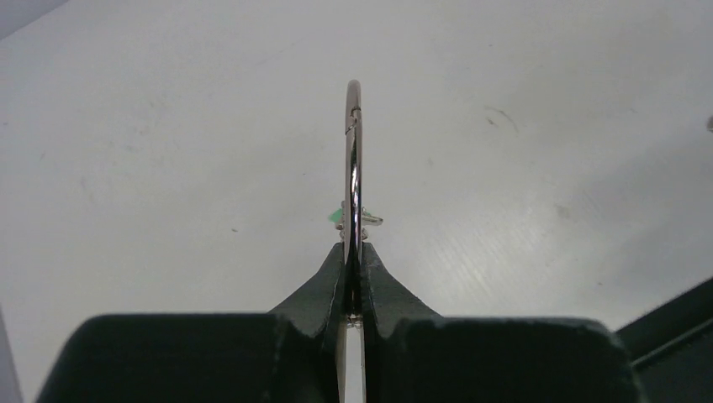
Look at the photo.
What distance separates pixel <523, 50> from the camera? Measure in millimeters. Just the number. 408
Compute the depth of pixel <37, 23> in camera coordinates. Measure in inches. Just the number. 20.6
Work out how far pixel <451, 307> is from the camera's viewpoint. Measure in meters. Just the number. 0.357
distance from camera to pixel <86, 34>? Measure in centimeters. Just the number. 50.7
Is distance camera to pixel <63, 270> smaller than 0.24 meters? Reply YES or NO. NO
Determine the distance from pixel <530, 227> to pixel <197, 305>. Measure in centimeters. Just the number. 36.0
